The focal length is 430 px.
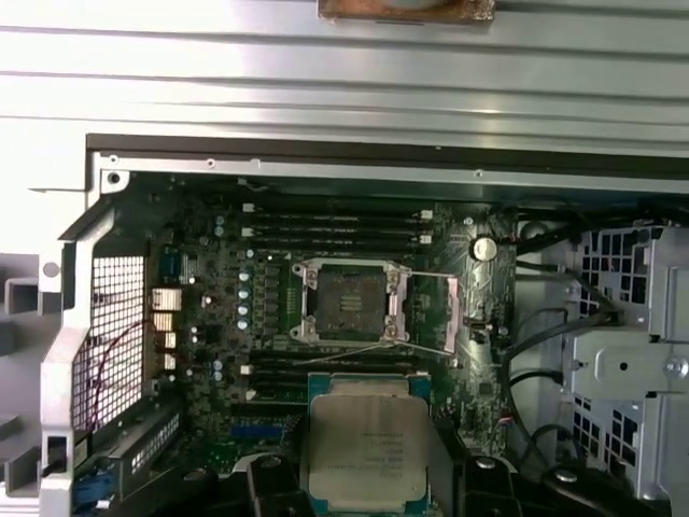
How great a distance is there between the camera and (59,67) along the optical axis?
38.0cm

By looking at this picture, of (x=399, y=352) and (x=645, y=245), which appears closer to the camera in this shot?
(x=645, y=245)

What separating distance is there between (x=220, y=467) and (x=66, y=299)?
161 millimetres

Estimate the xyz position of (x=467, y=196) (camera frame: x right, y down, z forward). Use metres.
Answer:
(0.098, -0.053, 0.335)

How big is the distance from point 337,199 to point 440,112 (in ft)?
0.422

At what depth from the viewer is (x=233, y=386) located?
371mm

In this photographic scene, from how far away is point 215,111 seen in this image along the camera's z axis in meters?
0.385

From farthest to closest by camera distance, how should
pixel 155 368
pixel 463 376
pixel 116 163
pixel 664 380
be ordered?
1. pixel 463 376
2. pixel 155 368
3. pixel 664 380
4. pixel 116 163

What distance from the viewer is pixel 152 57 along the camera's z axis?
0.381 meters

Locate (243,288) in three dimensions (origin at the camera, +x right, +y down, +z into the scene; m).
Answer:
(-0.085, 0.020, 0.366)

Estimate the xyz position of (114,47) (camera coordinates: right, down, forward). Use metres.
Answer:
(-0.206, -0.195, 0.380)

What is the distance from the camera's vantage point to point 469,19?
1.243ft

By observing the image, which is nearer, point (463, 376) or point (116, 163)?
point (116, 163)

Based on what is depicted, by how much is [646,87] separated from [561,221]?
5.86 inches

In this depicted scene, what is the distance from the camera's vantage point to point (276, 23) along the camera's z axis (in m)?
0.383

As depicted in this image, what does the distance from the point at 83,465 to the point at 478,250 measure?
1.047ft

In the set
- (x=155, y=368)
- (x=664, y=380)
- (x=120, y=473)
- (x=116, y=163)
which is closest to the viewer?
(x=116, y=163)

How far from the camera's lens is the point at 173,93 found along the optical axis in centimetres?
38.4

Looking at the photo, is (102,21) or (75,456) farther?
(102,21)

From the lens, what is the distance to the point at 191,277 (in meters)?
0.360

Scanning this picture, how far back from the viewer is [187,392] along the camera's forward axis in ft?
1.220

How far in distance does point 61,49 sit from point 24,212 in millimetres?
152

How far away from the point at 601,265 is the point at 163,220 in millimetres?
351
